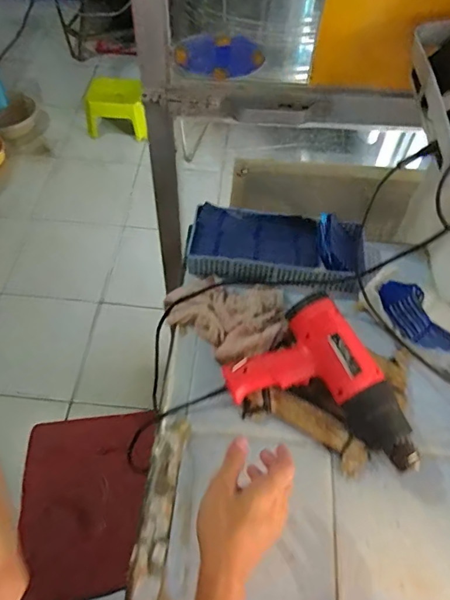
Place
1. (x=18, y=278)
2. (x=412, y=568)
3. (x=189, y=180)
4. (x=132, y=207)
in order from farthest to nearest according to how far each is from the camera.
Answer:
(x=189, y=180) > (x=132, y=207) > (x=18, y=278) > (x=412, y=568)

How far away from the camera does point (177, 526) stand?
0.572m

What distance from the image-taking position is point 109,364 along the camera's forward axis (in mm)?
1639

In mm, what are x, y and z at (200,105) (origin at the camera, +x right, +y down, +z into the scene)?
(-42, -329, 789)

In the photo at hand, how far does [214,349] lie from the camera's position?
0.692m

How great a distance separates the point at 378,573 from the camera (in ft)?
1.795

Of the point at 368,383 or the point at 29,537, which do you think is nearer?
the point at 368,383

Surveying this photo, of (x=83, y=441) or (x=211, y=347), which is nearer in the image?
(x=211, y=347)

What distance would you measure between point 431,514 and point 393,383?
17.8 centimetres

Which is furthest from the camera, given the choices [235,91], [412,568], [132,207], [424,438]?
[132,207]

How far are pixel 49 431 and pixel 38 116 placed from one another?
156.9 centimetres

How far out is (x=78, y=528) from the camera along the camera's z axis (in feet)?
4.503

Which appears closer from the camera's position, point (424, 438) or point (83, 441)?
point (424, 438)

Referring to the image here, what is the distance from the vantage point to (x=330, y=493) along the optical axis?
0.597m

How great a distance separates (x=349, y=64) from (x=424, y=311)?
0.406 m

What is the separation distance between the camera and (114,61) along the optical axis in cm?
259.0

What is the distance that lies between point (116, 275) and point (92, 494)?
32.53 inches

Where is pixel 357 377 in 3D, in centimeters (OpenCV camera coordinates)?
(16.9, 9.8, 59.0)

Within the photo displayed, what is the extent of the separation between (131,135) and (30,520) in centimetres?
167.2

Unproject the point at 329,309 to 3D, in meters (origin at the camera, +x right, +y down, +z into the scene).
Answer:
(0.144, 0.012, 0.640)

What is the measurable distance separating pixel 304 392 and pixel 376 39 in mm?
535

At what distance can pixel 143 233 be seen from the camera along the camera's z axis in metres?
1.973

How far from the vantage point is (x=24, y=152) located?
2.210 m
